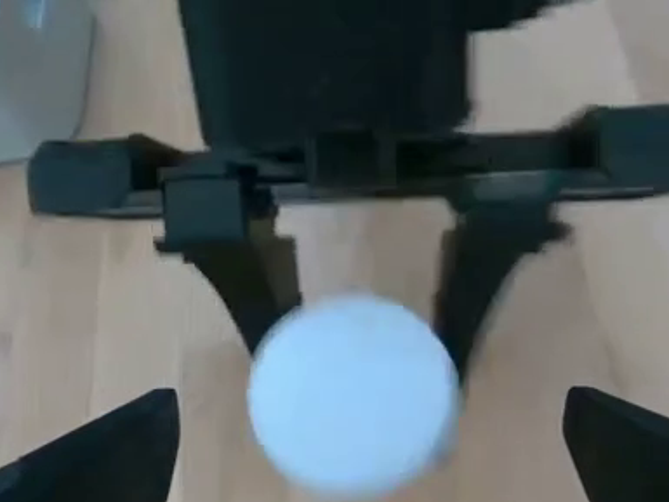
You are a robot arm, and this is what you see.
(1) I'd like to know the width of the white cap at column 351, row 393.
Solution: ~1.7in
(2) Depth estimate for the white cap at column 351, row 393, please.
Solution: ~4.8in
